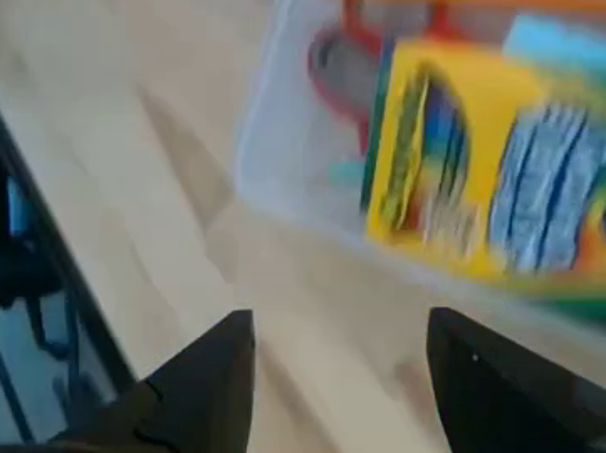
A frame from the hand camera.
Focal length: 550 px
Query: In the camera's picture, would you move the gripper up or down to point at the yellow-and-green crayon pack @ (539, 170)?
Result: Up
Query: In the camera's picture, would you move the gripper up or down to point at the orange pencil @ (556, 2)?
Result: Up
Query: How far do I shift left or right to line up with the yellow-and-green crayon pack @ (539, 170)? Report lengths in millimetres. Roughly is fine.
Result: Right: 63 mm
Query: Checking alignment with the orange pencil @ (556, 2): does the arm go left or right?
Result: Right
